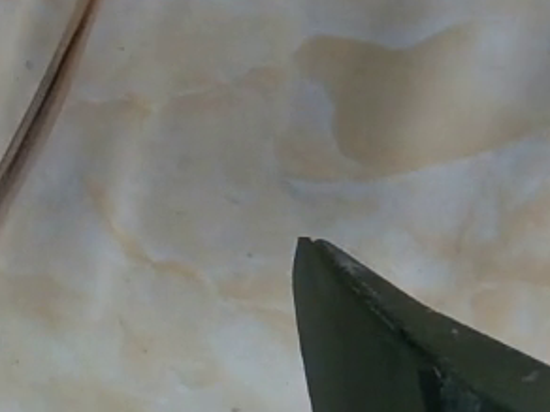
- Does the spot at pixel column 353, row 309 sit beyond the 69 millimeters mark from the camera? Return JSON.
- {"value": true}
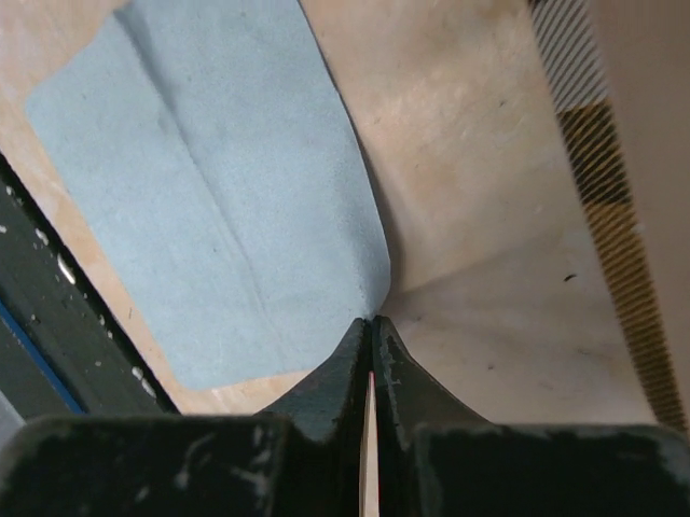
- Does the spot at pixel column 173, row 335 sit beyond the 400 millimeters mark from the camera? Return JSON.
- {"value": false}
